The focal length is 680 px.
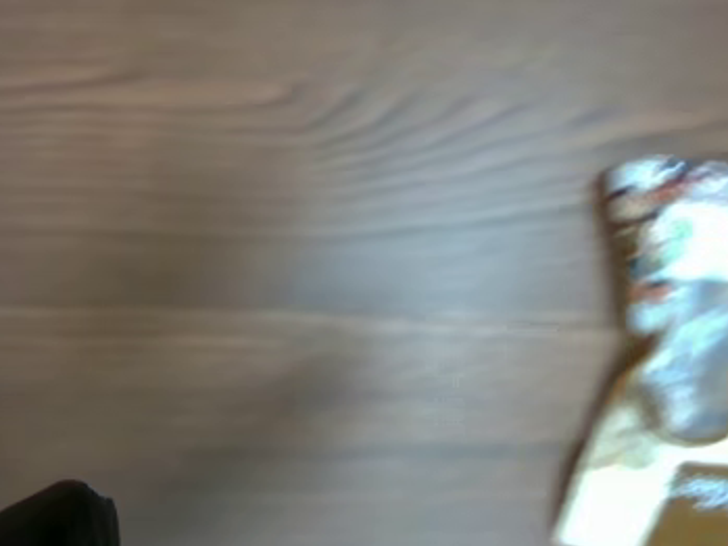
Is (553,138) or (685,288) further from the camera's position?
(553,138)

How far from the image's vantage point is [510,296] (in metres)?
0.375

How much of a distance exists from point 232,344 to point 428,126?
0.159 meters

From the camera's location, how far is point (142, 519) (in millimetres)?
359

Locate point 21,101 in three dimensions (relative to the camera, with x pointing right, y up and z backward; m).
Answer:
(-0.172, 0.087, -0.360)

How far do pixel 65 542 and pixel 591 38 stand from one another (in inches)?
14.86

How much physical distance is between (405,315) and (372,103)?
11.7 cm

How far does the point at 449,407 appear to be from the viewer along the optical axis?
0.371 m

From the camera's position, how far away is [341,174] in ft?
1.214

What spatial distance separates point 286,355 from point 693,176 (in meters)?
0.243

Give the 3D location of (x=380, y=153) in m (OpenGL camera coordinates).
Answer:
(0.010, 0.065, -0.372)

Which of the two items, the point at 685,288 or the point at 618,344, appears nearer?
the point at 685,288

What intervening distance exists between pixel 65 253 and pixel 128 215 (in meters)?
0.036

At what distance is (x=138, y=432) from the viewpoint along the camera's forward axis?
360 millimetres

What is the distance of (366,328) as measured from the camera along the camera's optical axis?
36.9 cm

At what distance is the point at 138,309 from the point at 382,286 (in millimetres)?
127

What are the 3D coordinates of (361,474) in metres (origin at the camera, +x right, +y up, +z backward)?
(-0.001, -0.109, -0.367)

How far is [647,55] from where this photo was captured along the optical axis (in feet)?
1.258

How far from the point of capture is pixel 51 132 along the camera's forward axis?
1.183 ft

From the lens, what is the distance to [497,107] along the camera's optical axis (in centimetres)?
37.7
